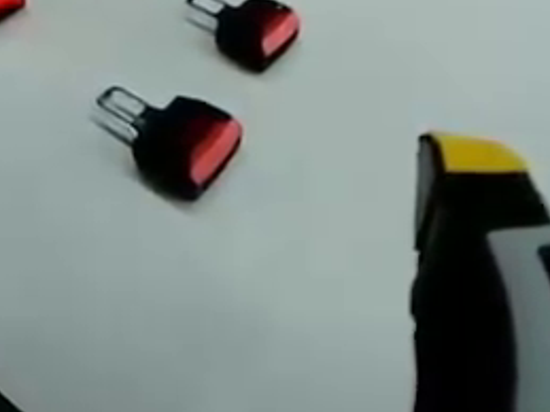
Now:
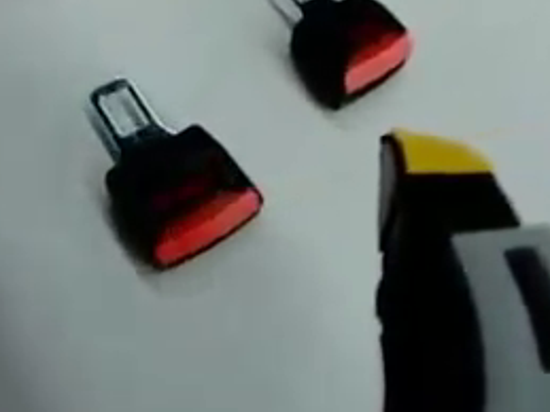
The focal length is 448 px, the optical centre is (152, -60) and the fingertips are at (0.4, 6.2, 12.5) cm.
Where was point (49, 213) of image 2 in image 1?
[91, 188]
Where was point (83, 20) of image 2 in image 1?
[60, 61]
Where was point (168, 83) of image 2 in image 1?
[140, 82]
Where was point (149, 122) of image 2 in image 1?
[144, 105]
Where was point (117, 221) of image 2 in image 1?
[144, 177]
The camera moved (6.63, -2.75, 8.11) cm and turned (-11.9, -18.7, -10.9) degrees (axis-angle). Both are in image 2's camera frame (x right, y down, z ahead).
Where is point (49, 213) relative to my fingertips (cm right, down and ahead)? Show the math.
In image 1: (91, 188)
Lens distortion: large, but it has little effect on this depth
Corrected for the turn = (91, 188) rotated by (11.9, 18.7, 10.9) degrees = (203, 76)
Parallax in x = 203 - 49 = 154 px
Pixels from centre = 203 - 152 = 51 px
Depth = (focal length × move right - pixels from centre × move ahead) / parallax = (448 × 6.63 - 51 × 8.11) / 154 = (2970.24 - 413.61) / 154 = 2556.63 / 154 = 16.6 cm
Right of the camera ≈ -4.5 cm
Down from the camera ≈ 11.9 cm
Offset = (right, down, depth) - fingertips = (-4.5, 11.9, 16.6) - (0.4, 6.2, 12.5) = (-4.9, 5.7, 4.1) cm
Between the fingers? no
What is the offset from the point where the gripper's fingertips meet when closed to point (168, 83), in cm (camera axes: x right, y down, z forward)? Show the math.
In image 1: (140, 82)
Lens distortion: small
Corrected for the turn = (140, 82) rotated by (11.9, 18.7, 10.9) degrees = (269, -3)
Parallax in x = 269 - 168 = 101 px
Pixels from centre = 269 - 152 = 117 px
Depth = (focal length × move right - pixels from centre × move ahead) / parallax = (448 × 6.63 - 117 × 8.11) / 101 = (2970.24 - 948.87) / 101 = 2021.37 / 101 = 20.0 cm
Right of the camera ≈ 0.7 cm
Down from the camera ≈ 6.6 cm
Offset = (right, down, depth) - fingertips = (0.7, 6.6, 20.0) - (0.4, 6.2, 12.5) = (0.3, 0.4, 7.5) cm
Between the fingers? no
